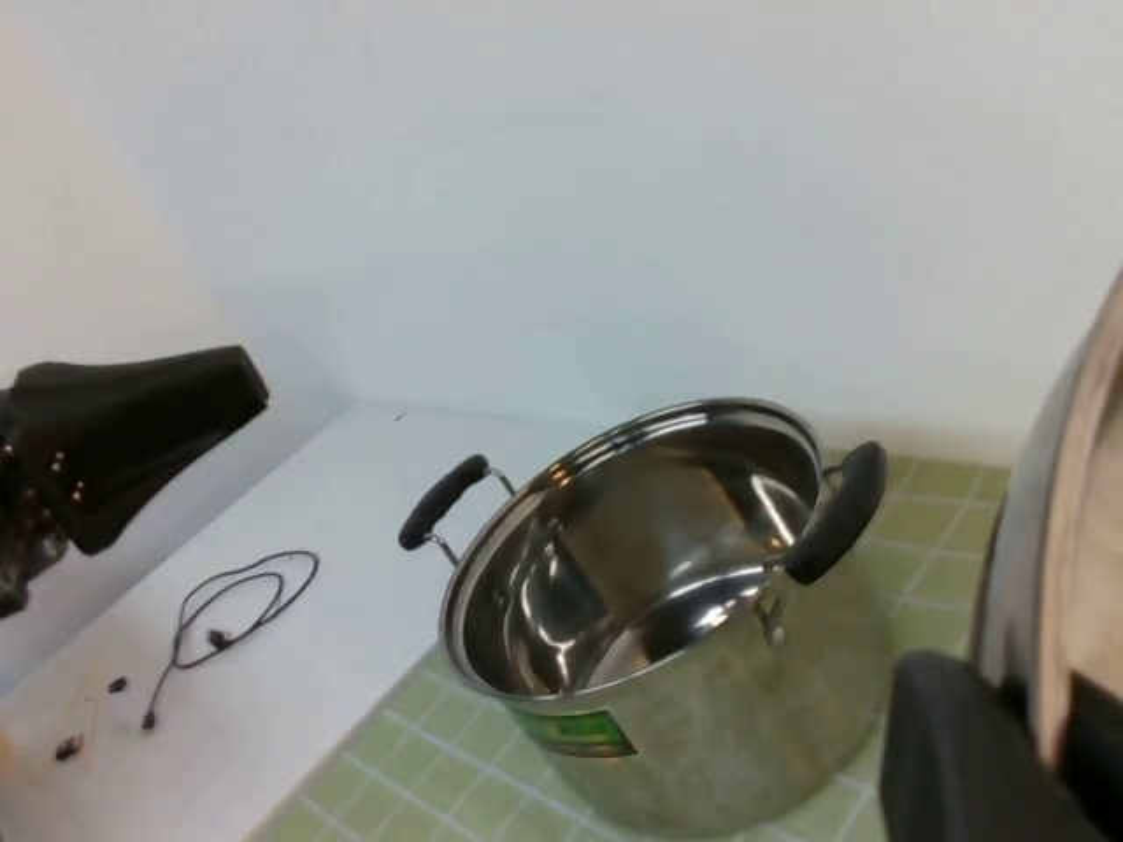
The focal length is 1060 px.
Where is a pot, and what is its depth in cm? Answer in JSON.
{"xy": [664, 609], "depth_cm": 68.6}
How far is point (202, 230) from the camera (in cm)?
133.7
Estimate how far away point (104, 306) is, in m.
1.359
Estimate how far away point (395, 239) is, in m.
1.030
